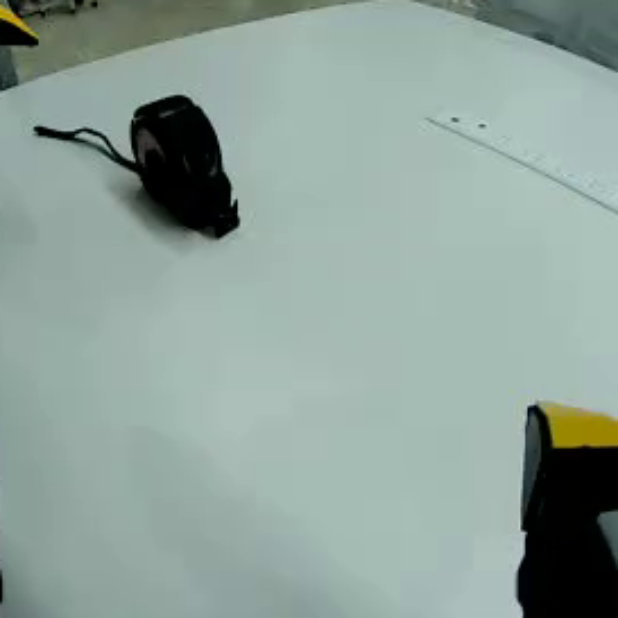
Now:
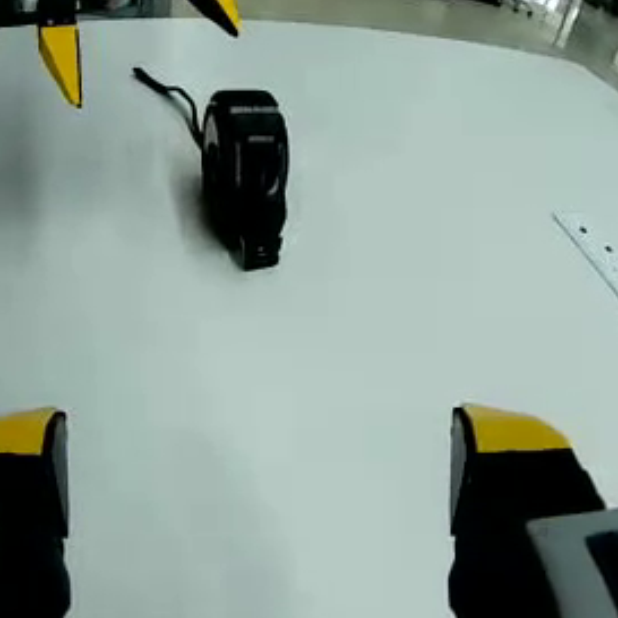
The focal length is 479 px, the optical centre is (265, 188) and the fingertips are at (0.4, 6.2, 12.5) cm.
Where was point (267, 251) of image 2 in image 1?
[228, 215]
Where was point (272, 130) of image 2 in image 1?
[199, 120]
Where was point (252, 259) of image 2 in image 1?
[219, 227]
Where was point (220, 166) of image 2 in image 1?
[168, 164]
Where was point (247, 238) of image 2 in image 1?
[209, 214]
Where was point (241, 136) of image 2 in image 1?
[177, 133]
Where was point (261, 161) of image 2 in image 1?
[202, 145]
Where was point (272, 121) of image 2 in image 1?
[196, 113]
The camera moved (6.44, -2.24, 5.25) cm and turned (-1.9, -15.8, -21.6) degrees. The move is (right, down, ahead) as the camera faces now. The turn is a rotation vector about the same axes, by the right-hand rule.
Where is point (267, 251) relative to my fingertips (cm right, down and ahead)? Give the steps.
Same point in image 1: (228, 215)
Lens distortion: small
With the camera's turn undone = (228, 215) rotated by (1.9, 15.8, 21.6) degrees = (354, 209)
Disparity in x = 354 - 267 = 87 px
Pixels from centre = 354 - 265 = 89 px
Depth = (focal length · move right - pixels from centre · move ahead) / disparity = (479 · 6.44 - 89 · 5.25) / 87 = (3084.76 - 467.25) / 87 = 2617.51 / 87 = 30.1 cm
Right of the camera = (x - centre x) · depth / focal length = (267 - 265) · 30.1 / 479 = 0.1 cm
Down from the camera = (y - centre y) · depth / focal length = (251 - 188) · 30.1 / 479 = 4.0 cm
From the fingertips = (right, down, depth) - fingertips = (0.1, 4.0, 30.1) - (0.4, 6.2, 12.5) = (-0.3, -2.2, 17.6) cm
Between the fingers? no
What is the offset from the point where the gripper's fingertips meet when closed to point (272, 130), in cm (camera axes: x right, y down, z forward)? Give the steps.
Same point in image 1: (199, 120)
Lens distortion: small
With the camera's turn undone = (199, 120) rotated by (1.9, 15.8, 21.6) degrees = (362, 109)
Disparity in x = 362 - 272 = 90 px
Pixels from centre = 362 - 265 = 97 px
Depth = (focal length · move right - pixels from centre · move ahead) / disparity = (479 · 6.44 - 97 · 5.25) / 90 = (3084.76 - 509.25) / 90 = 2575.51 / 90 = 28.6 cm
Right of the camera = (x - centre x) · depth / focal length = (272 - 265) · 28.6 / 479 = 0.4 cm
Down from the camera = (y - centre y) · depth / focal length = (130 - 188) · 28.6 / 479 = -3.5 cm
From the fingertips = (right, down, depth) - fingertips = (0.4, -3.5, 28.6) - (0.4, 6.2, 12.5) = (0.0, -9.7, 16.1) cm
Between the fingers? no
